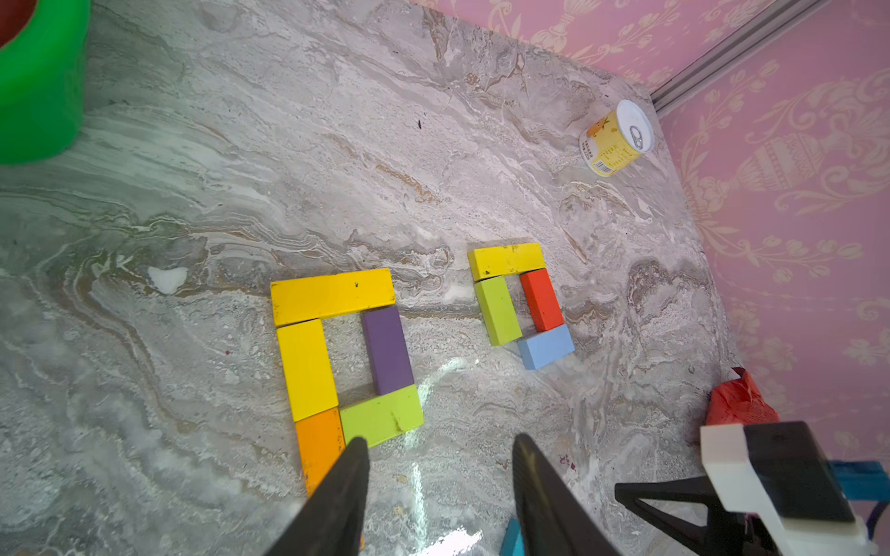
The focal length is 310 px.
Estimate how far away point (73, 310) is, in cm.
18.6
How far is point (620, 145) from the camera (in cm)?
41.2
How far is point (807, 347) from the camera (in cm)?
49.0
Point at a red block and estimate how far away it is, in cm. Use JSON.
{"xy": [536, 281], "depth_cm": 33.4}
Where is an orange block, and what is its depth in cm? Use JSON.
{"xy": [320, 429], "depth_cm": 21.4}
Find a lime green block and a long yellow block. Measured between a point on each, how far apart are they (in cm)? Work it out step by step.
Lime green block: pixel (387, 415), depth ≈ 23.5 cm
Long yellow block: pixel (350, 292), depth ≈ 24.6 cm
Offset across the image ≈ 9.2 cm
Depth offset = 24.6 - 23.5 = 1.1 cm
Total distance = sqrt(offset across the image^2 + depth offset^2) = sqrt(9.2^2 + 1.1^2) = 9.3 cm
